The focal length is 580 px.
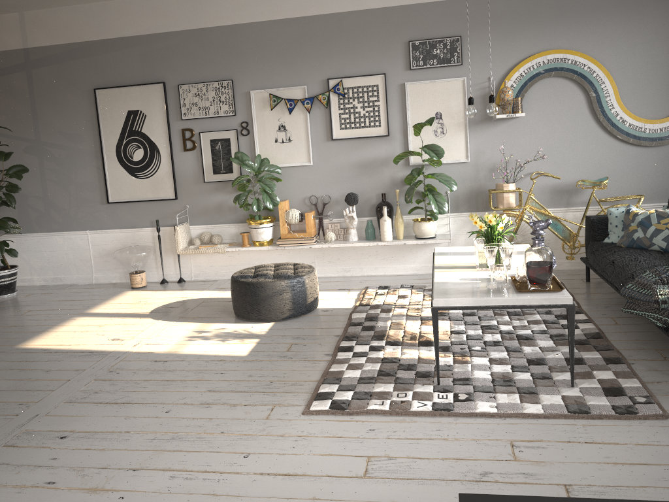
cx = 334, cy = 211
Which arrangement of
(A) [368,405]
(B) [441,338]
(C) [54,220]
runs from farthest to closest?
(C) [54,220] → (B) [441,338] → (A) [368,405]

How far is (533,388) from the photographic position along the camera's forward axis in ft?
9.99

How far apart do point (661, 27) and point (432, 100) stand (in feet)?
6.89

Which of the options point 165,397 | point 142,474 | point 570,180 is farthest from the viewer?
point 570,180

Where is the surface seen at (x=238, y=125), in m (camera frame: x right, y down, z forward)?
(-0.99, -0.88, 5.97)

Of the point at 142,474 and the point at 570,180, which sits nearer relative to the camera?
the point at 142,474

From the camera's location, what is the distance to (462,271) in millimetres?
3662

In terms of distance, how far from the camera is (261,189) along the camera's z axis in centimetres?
574

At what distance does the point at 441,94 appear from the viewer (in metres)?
5.55

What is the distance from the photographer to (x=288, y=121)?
5846 mm

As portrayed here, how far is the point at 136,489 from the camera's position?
2.42 meters

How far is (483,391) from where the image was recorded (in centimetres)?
304

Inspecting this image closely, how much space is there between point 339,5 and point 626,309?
148 inches

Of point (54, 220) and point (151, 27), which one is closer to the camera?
point (151, 27)

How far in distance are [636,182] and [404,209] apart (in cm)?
216

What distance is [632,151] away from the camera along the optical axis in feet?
17.5

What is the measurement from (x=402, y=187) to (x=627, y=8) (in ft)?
8.48

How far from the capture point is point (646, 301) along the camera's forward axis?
3329 mm

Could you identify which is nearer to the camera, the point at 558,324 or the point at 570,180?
the point at 558,324

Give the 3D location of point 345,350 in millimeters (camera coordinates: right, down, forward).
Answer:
(71, 908, 3790)

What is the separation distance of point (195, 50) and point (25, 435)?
13.4 feet

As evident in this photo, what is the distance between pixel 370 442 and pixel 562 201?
3.67 meters

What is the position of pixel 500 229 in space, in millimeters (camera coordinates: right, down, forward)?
(1024, 113, 3575)
